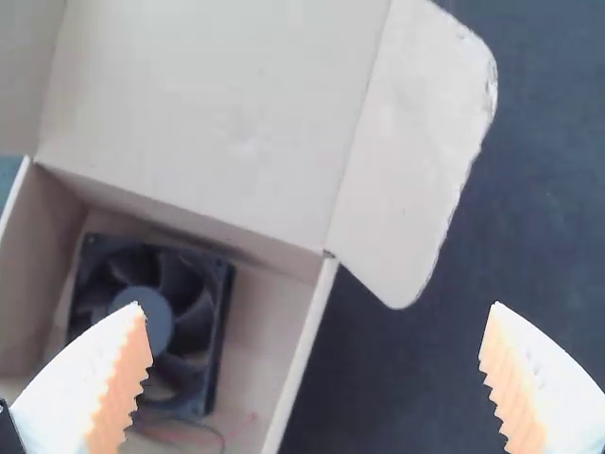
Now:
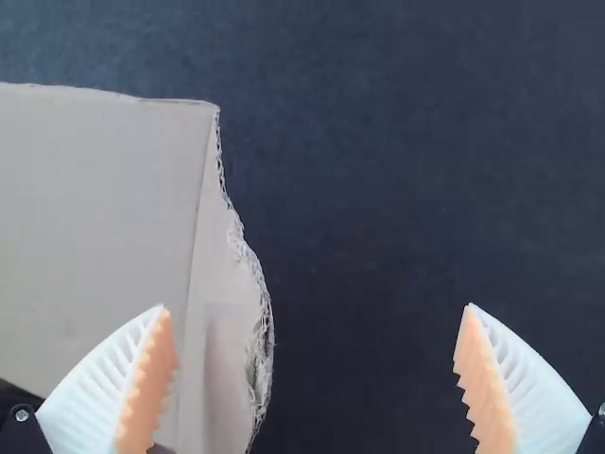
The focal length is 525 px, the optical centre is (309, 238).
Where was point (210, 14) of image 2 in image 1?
out of view
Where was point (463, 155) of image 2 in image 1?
[525, 89]
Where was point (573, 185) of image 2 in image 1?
out of view
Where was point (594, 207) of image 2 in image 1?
out of view
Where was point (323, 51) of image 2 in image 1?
out of view
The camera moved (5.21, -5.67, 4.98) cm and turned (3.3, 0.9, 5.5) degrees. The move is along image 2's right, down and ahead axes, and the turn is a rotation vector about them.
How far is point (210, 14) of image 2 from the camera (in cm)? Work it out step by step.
Same point in image 1: out of view, so can't triangulate
Depth ≈ 34.5 cm
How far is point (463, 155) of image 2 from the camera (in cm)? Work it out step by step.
Same point in image 1: (525, 89)
Lens distortion: too large to triangulate
Depth ≈ 31.0 cm
